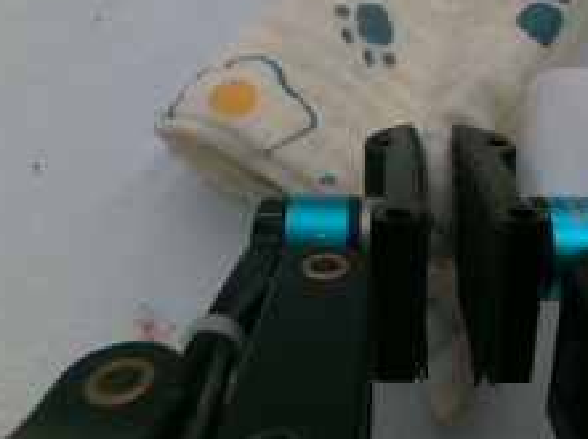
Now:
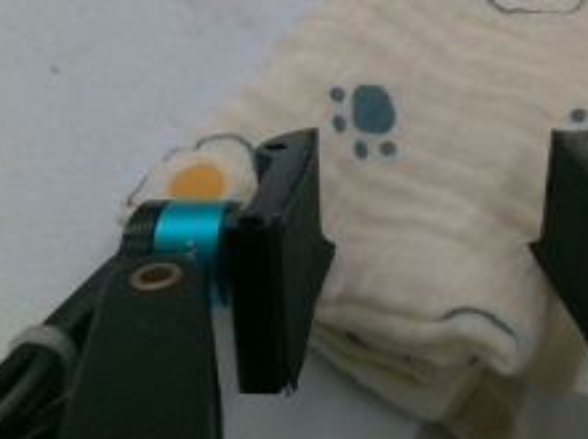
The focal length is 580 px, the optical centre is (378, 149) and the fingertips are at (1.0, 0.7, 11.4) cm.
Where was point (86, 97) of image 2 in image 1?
[125, 41]
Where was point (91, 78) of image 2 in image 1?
[129, 26]
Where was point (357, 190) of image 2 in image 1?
[372, 92]
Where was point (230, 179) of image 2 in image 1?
[261, 90]
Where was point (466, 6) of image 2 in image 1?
out of view
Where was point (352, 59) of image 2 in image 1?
out of view
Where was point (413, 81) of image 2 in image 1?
[406, 2]
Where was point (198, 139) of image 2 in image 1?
[227, 60]
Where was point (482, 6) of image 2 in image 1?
out of view
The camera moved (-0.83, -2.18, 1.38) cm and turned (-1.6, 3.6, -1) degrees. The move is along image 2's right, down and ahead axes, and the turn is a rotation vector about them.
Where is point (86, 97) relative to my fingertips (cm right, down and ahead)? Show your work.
Same point in image 1: (125, 41)
Lens distortion: small
With the camera's turn undone = (125, 41) rotated by (1.6, -3.6, 1) degrees = (81, 16)
Shift in y = 16 - 97 = -81 px
Pixels from centre = 16 - 149 = -133 px
Depth = (focal length * move down - pixels from centre * move ahead) / shift = (580 * (-2.18) - (-133) * 1.38) / (-81) = (-1264.4 - (-183.54)) / (-81) = -1080.86 / (-81) = 13.3 cm
Right of the camera = (x - centre x) * depth / focal length = (86 - 378) * 13.3 / 580 = -6.7 cm
Down from the camera = (y - centre y) * depth / focal length = (97 - 149) * 13.3 / 580 = -1.2 cm
Offset = (right, down, depth) - fingertips = (-6.7, -1.2, 13.3) - (1.0, 0.7, 11.4) = (-7.7, -1.9, 1.9) cm
Would the fingertips close on that exact spot? no
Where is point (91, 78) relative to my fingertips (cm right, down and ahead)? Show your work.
Same point in image 1: (129, 26)
Lens distortion: small
With the camera's turn undone = (129, 26) rotated by (1.6, -3.6, 1) degrees = (85, 0)
Shift in y = 0 - 78 = -78 px
Pixels from centre = 0 - 149 = -149 px
Depth = (focal length * move down - pixels from centre * move ahead) / shift = (580 * (-2.18) - (-149) * 1.38) / (-78) = (-1264.4 - (-205.62)) / (-78) = -1058.78 / (-78) = 13.6 cm
Right of the camera = (x - centre x) * depth / focal length = (91 - 378) * 13.6 / 580 = -6.7 cm
Down from the camera = (y - centre y) * depth / focal length = (78 - 149) * 13.6 / 580 = -1.7 cm
Offset = (right, down, depth) - fingertips = (-6.7, -1.7, 13.6) - (1.0, 0.7, 11.4) = (-7.7, -2.4, 2.2) cm
Would the fingertips close on that exact spot? no
